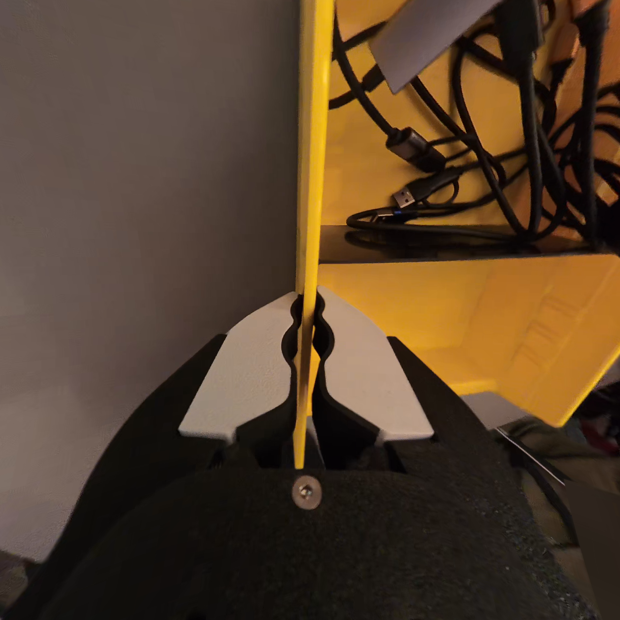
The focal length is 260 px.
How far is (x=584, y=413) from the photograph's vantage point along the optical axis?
179.0 cm

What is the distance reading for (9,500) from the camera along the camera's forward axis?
0.270m

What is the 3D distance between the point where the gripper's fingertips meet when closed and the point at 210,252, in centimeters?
9.0

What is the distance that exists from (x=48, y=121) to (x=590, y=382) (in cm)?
37.5

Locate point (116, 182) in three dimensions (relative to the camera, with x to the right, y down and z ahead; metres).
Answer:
(-0.117, -0.077, 0.157)

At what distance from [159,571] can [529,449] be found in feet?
1.837

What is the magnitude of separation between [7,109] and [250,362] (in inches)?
7.41

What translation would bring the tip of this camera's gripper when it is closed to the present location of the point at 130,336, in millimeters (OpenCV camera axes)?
(-142, 30, 64)

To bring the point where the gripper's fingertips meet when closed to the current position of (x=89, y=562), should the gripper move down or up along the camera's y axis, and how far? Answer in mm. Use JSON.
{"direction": "down", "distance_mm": 48}

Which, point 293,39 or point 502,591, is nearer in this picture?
point 502,591

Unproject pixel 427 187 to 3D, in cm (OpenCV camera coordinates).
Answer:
(8.4, -8.8, 18.7)

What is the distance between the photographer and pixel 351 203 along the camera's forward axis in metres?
0.188

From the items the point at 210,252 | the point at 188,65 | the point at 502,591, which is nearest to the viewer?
the point at 502,591

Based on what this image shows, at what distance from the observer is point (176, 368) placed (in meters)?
0.231

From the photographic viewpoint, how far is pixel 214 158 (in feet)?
0.530

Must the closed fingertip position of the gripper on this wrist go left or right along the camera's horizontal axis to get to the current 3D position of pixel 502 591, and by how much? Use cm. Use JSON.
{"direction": "right", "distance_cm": 3.0}

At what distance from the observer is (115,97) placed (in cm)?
13.9

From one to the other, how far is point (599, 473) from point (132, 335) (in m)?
0.625

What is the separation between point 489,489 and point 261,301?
0.607 feet

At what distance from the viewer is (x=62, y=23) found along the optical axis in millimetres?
124

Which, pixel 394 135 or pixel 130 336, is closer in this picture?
pixel 394 135

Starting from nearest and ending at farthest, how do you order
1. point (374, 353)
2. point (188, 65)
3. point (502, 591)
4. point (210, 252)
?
1. point (502, 591)
2. point (374, 353)
3. point (188, 65)
4. point (210, 252)

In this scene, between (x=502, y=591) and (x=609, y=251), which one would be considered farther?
(x=609, y=251)

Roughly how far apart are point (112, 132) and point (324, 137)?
0.448 ft

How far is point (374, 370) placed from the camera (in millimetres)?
81

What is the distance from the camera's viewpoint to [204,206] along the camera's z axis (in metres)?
0.173

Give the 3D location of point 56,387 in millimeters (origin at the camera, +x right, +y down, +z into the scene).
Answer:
(-211, 64, 216)
